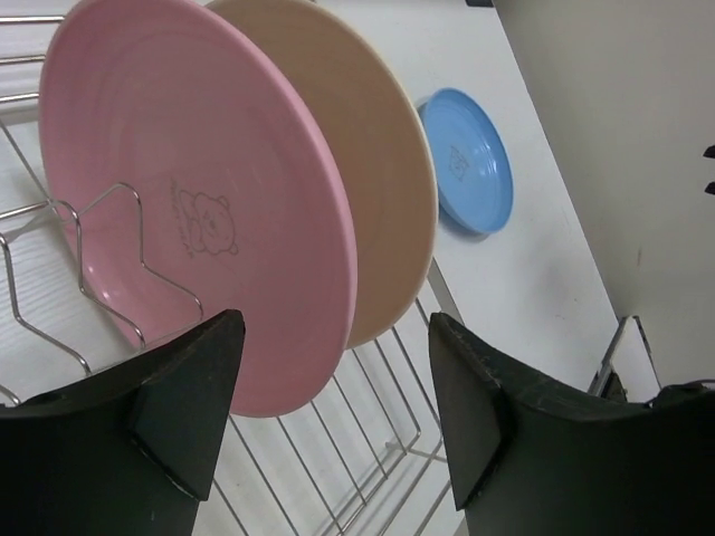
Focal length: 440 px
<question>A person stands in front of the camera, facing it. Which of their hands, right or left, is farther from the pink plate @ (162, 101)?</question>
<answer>left</answer>
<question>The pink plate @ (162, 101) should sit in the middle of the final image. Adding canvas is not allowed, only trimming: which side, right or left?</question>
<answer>right</answer>
